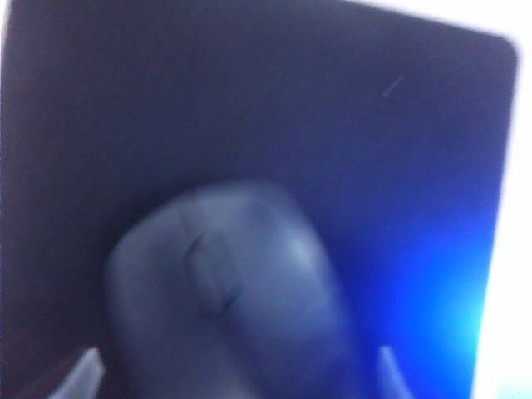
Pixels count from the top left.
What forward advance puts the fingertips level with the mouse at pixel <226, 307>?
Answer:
Roughly 1.2 cm.
